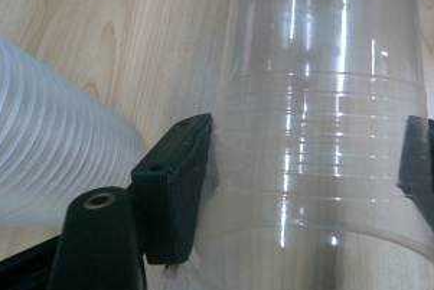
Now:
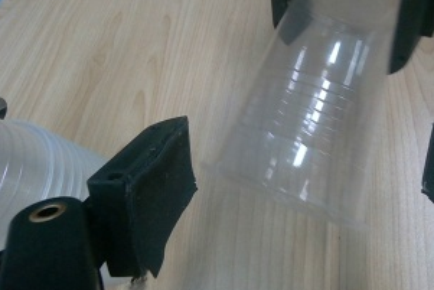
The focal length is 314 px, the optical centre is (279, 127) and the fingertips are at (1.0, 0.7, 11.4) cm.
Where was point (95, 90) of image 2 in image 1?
[53, 20]
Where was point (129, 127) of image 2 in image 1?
[96, 62]
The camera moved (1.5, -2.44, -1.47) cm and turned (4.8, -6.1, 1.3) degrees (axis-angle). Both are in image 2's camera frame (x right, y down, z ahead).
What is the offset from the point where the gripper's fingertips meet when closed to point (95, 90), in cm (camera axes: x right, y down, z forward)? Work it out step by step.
In image 1: (53, 20)
Lens distortion: small
With the camera's turn undone = (53, 20) rotated by (-4.8, 6.1, -1.3) degrees = (103, 59)
Shift in y = 59 - 90 = -31 px
Pixels from centre = 59 - 127 = -68 px
Depth = (focal length · move down - pixels from centre · move ahead) / shift = (314 · (-2.44) - (-68) · (-1.47)) / (-31) = (-766.16 - 99.96) / (-31) = -866.12 / (-31) = 27.9 cm
Right of the camera ≈ -16.5 cm
Down from the camera ≈ -3.3 cm
Offset = (right, down, depth) - fingertips = (-16.5, -3.3, 27.9) - (1.0, 0.7, 11.4) = (-17.5, -4.0, 16.5) cm
If I closed now, would that point be between the fingertips? no
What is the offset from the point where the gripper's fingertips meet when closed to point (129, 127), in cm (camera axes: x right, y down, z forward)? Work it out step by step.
In image 1: (96, 62)
Lens distortion: small
With the camera's turn undone = (96, 62) rotated by (-4.8, 6.1, -1.3) degrees = (139, 95)
Shift in y = 95 - 127 = -32 px
Pixels from centre = 95 - 127 = -32 px
Depth = (focal length · move down - pixels from centre · move ahead) / shift = (314 · (-2.44) - (-32) · (-1.47)) / (-32) = (-766.16 - 47.04) / (-32) = -813.2 / (-32) = 25.4 cm
Right of the camera ≈ -12.3 cm
Down from the camera ≈ 0.0 cm
Offset = (right, down, depth) - fingertips = (-12.3, 0.0, 25.4) - (1.0, 0.7, 11.4) = (-13.3, -0.7, 14.0) cm
If I closed now, would that point be between the fingertips? no
